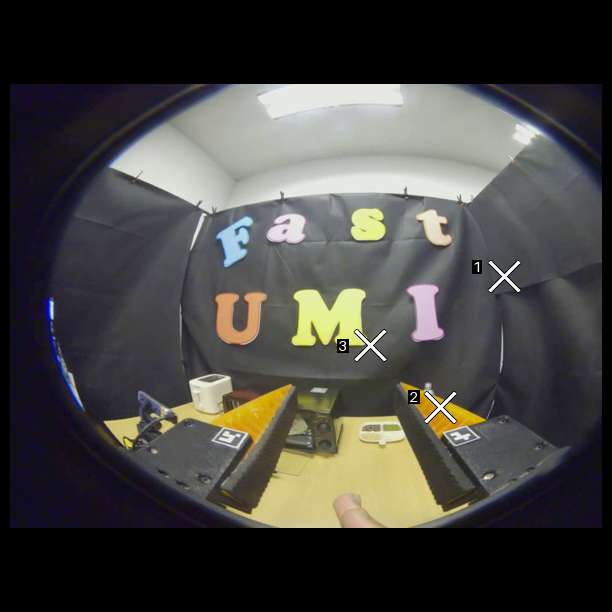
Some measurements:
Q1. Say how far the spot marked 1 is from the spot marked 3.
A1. About 31.5 in.

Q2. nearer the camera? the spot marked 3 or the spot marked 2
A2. The spot marked 2.

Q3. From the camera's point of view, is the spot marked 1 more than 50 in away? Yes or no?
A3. No.

